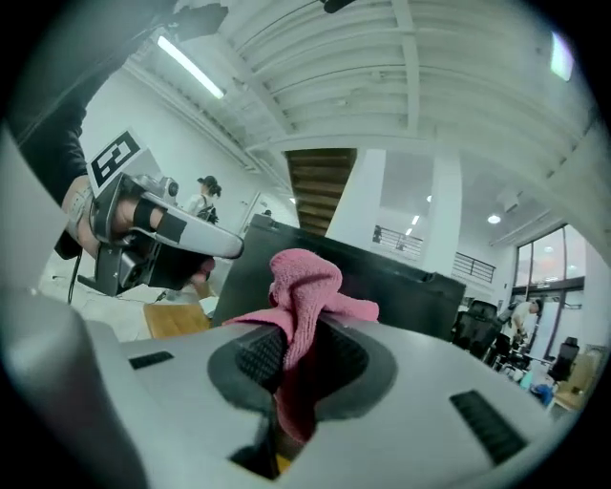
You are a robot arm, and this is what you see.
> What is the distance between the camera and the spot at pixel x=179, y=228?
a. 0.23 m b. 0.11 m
b. 0.11 m
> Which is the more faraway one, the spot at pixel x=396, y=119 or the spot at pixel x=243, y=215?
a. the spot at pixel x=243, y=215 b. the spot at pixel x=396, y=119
a. the spot at pixel x=243, y=215
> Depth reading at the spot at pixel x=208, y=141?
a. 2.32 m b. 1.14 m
a. 2.32 m
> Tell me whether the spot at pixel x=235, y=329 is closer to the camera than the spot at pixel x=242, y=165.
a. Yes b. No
a. Yes
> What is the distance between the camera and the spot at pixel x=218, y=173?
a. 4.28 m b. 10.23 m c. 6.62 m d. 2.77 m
d. 2.77 m
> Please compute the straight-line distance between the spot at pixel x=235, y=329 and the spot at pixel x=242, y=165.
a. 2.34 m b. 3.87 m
b. 3.87 m
